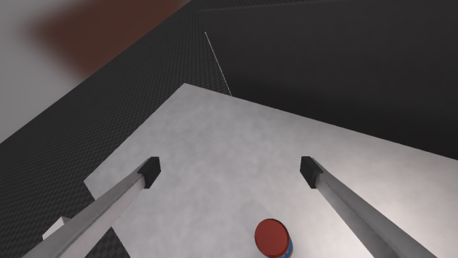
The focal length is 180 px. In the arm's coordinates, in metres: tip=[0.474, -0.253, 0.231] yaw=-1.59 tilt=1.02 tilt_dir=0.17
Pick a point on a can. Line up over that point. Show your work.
Can: pixel (273, 239)
Spot straight below the gripper: (276, 233)
Error right in the image ≈ -0.007 m
Error up in the image ≈ -0.009 m
Image right, in the arm's axes = (cos(yaw), sin(yaw)) = (cos(-1.59), sin(-1.59)) = (-0.019, -1.000)
Image up, in the arm's axes = (-sin(yaw), cos(yaw)) = (1.000, -0.019)
Move = error right × image right + error up × image up = -0.007 × (-0.019, -1.000) + (-0.009) × (1.000, -0.019) = (-0.009, 0.007) m
Target = tip + move = (0.474, -0.253) + (-0.009, 0.007) = (0.465, -0.246) m
Length of the move = √((-0.009)² + 0.007²) = 0.011 m
Lined up before moving (within 0.02 m)? 0.011 < 0.02, so yes
